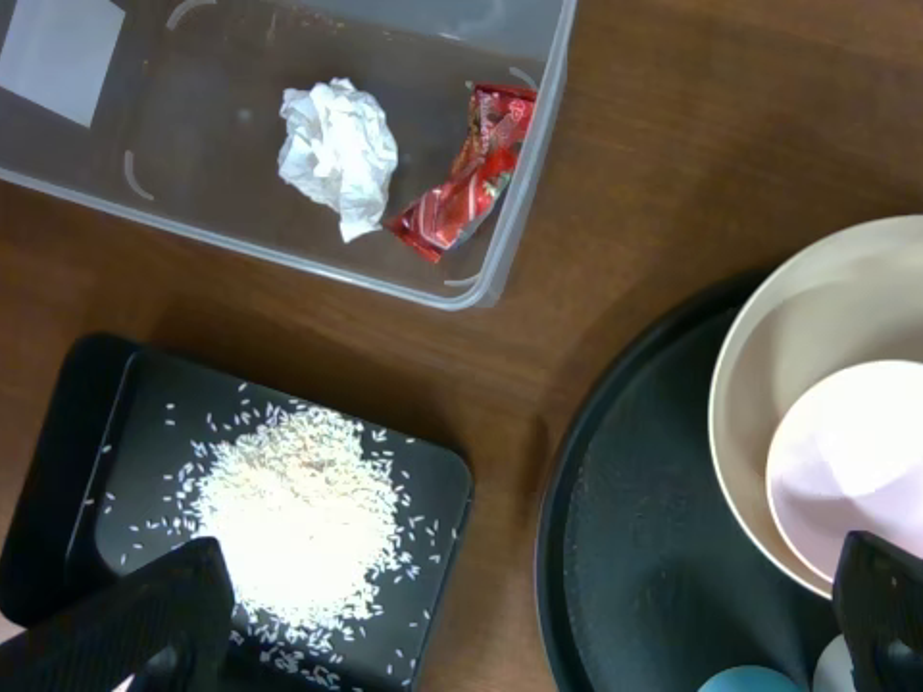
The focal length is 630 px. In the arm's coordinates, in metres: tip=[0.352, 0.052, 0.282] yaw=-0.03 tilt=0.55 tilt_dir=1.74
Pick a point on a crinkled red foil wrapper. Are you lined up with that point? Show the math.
Crinkled red foil wrapper: pixel (435, 223)
Where the gripper would land: (590, 442)
Gap right in the image ≈ -0.092 m
Gap up in the image ≈ 0.128 m
Image right, in the arm's axes = (cos(yaw), sin(yaw)) = (cos(-0.03), sin(-0.03)) = (1.000, -0.030)
Image up, in the arm's axes = (-sin(yaw), cos(yaw)) = (0.030, 1.000)
Move = gap right × image right + gap up × image up = -0.092 × (1.000, -0.030) + 0.128 × (0.030, 1.000) = (-0.088, 0.131) m
Target = tip + move = (0.352, 0.052) + (-0.088, 0.131) = (0.264, 0.183) m
Distance to move = √((-0.088)² + 0.131²) = 0.158 m
Lined up (within 0.02 m)? 0.158 ≥ 0.02, so no
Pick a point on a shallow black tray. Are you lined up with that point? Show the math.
Shallow black tray: pixel (672, 606)
Where the gripper would land: (590, 442)
Gap right in the image ≈ 0.048 m
Gap up in the image ≈ -0.097 m
Image right, in the arm's axes = (cos(yaw), sin(yaw)) = (cos(-0.03), sin(-0.03)) = (1.000, -0.030)
Image up, in the arm's axes = (-sin(yaw), cos(yaw)) = (0.030, 1.000)
Move = gap right × image right + gap up × image up = 0.048 × (1.000, -0.030) + (-0.097) × (0.030, 1.000) = (0.045, -0.098) m
Target = tip + move = (0.352, 0.052) + (0.045, -0.098) = (0.397, -0.046) m
Distance to move = √(0.045² + (-0.098)²) = 0.108 m
Lined up (within 0.02 m)? 0.108 ≥ 0.02, so no
